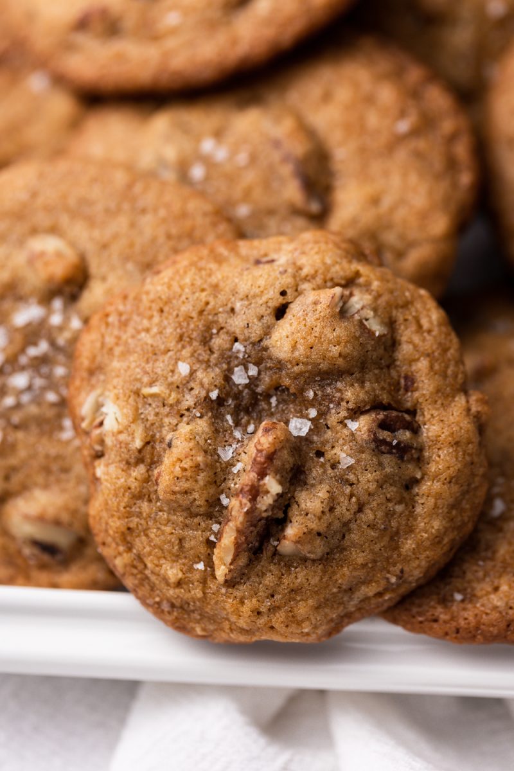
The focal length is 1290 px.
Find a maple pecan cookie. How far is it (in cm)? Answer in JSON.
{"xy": [277, 438], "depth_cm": 19.7}
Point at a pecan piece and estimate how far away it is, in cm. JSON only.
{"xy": [254, 498], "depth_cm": 19.6}
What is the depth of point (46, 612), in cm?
21.9
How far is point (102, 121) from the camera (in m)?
0.258
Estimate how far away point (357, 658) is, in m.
0.213
